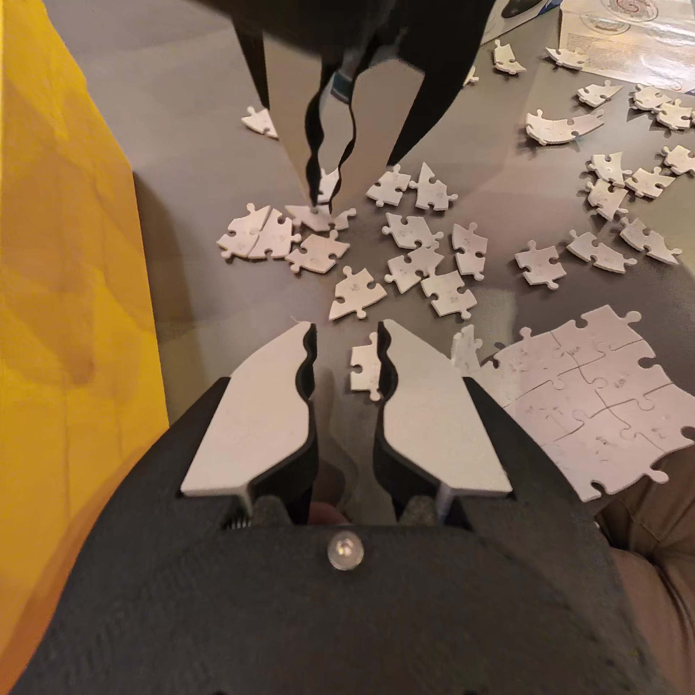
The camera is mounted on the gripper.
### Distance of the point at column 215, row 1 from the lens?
Somewhere near 44 mm.

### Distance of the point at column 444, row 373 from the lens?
Somewhere near 94 mm.

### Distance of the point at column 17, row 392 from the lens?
Somewhere near 68 mm.

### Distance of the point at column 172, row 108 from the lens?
Somewhere near 232 mm.

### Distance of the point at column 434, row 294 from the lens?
Somewhere near 188 mm.

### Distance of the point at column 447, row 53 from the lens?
Somewhere near 101 mm.

